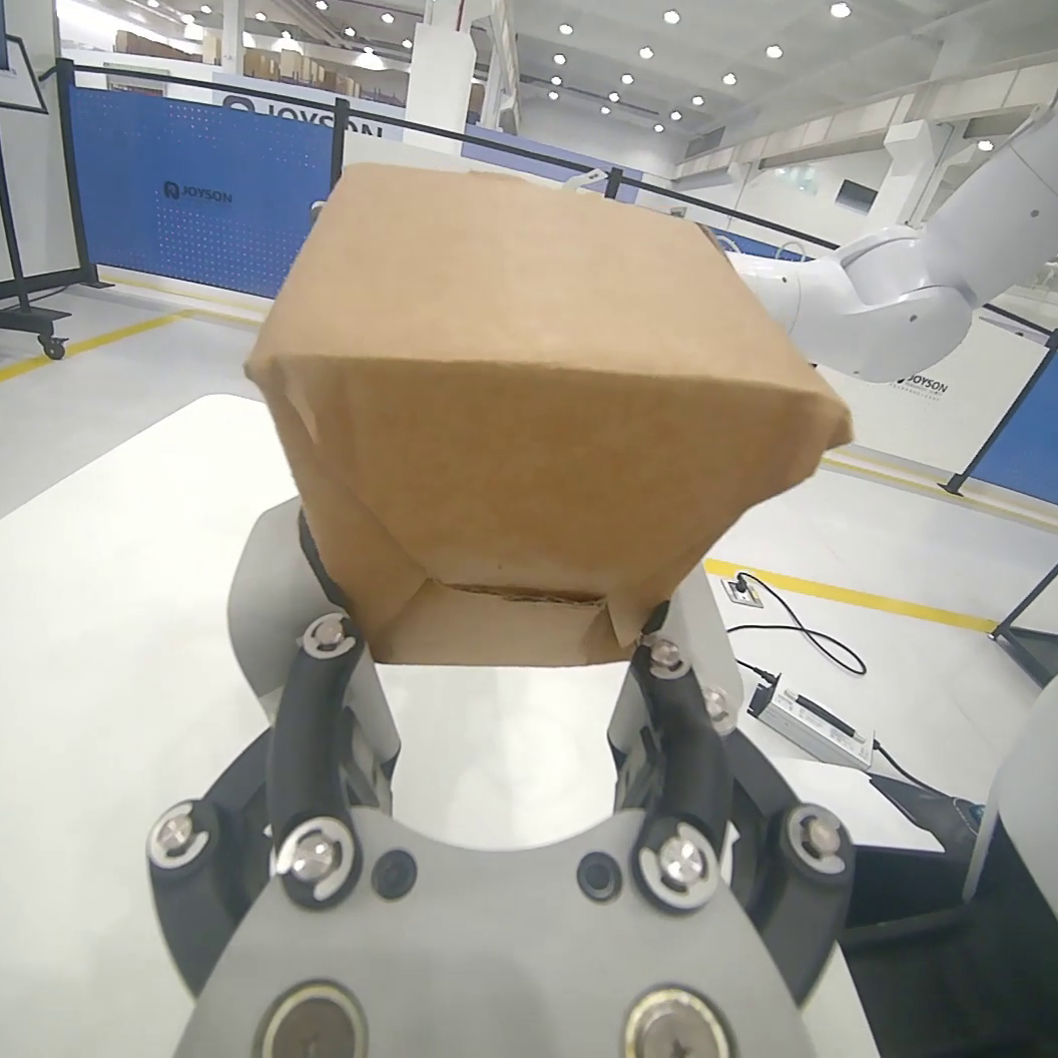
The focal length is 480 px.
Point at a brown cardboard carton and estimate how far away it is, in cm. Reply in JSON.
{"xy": [527, 398], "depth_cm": 6.0}
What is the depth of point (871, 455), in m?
3.258
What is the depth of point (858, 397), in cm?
299.6
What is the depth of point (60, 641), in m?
0.280
